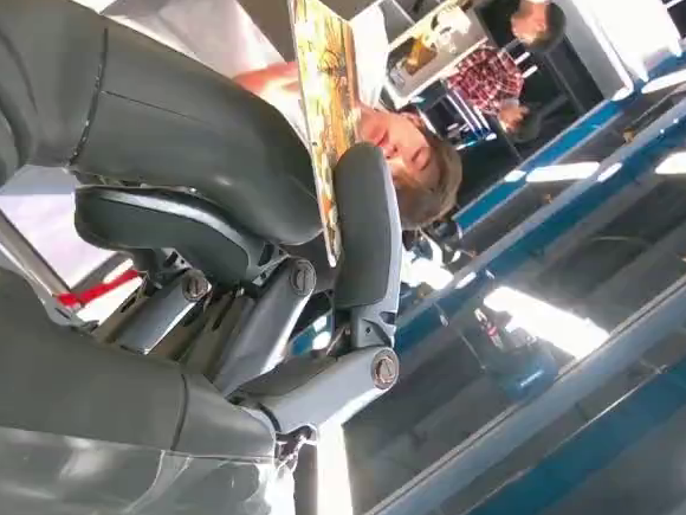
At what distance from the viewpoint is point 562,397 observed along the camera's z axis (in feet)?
8.290

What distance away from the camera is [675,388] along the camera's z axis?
221.4cm

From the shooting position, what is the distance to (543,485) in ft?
7.509

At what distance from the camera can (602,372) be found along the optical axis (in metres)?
2.510

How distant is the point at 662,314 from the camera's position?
243.2cm

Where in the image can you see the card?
(324, 107)

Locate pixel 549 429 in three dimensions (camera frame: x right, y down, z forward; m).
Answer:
(1.040, 0.866, 2.549)

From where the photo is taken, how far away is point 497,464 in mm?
2602

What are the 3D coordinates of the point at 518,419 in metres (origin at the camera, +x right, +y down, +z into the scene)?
(0.881, 0.814, 2.542)

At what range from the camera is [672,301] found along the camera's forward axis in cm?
242.2

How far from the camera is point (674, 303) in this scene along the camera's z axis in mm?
2420

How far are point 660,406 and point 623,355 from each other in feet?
1.039
